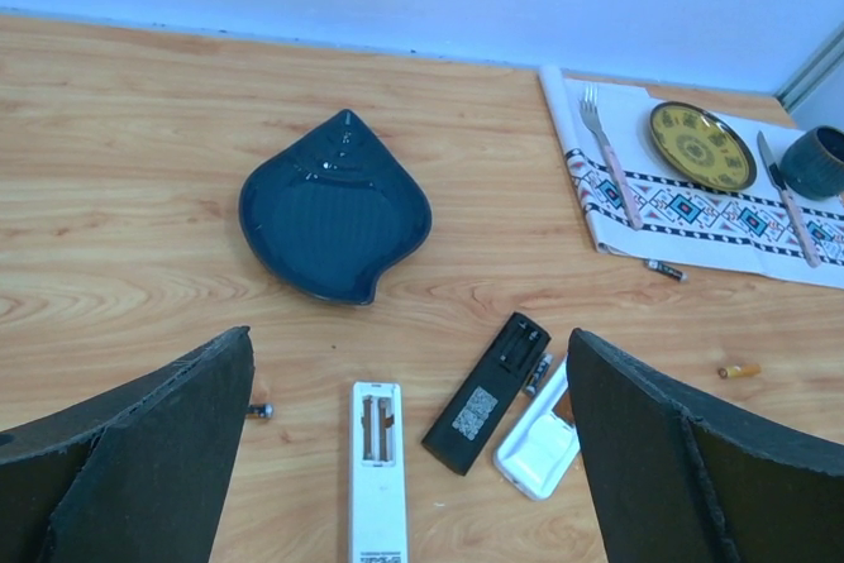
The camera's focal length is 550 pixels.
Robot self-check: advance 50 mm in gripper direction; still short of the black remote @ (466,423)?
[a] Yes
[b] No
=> a
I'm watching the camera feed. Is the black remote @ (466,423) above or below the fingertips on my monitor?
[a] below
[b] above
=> a
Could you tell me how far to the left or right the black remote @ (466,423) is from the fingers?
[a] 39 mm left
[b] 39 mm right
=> b
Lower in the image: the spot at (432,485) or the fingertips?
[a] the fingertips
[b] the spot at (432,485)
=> b
